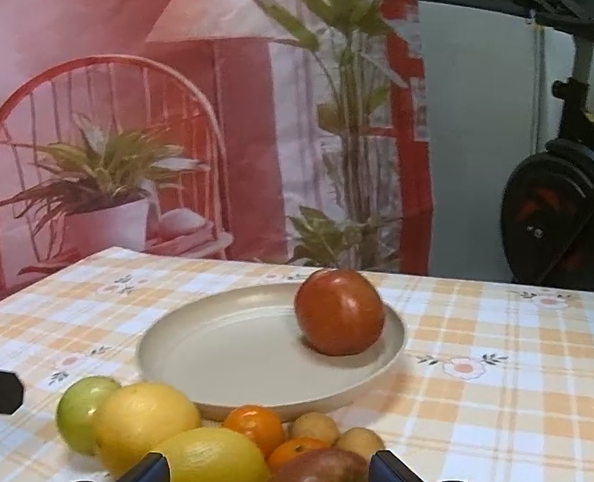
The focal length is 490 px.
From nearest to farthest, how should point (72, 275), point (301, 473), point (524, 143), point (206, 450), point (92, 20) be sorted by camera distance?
1. point (301, 473)
2. point (206, 450)
3. point (72, 275)
4. point (92, 20)
5. point (524, 143)

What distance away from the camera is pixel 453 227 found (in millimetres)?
1582

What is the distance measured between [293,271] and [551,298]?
0.285m

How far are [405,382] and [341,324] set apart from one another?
0.060 metres

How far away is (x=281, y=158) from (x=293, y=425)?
718 mm

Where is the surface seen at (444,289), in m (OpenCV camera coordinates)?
(0.149, 0.045, 0.483)

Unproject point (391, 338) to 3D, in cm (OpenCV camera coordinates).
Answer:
(6.9, 7.0, 35.4)

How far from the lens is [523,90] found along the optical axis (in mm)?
1527

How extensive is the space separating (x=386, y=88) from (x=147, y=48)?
1.636 feet

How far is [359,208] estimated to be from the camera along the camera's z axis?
1032 mm

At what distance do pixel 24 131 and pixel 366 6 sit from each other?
2.267 feet

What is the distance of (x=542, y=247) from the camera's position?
133.1 centimetres

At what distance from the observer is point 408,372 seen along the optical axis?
337mm

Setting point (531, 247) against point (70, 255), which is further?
point (531, 247)

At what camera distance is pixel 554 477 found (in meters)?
0.216

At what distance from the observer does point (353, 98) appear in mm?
977

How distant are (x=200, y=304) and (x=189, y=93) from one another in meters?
0.498

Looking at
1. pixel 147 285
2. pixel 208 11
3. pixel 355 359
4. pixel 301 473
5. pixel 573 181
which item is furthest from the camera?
pixel 573 181

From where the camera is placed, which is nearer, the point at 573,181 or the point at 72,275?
the point at 72,275

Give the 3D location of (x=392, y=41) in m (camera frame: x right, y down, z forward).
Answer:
(0.204, -0.436, 0.996)

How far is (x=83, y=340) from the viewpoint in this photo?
0.425m

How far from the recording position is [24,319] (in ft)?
1.600

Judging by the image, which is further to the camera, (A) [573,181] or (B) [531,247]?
(B) [531,247]
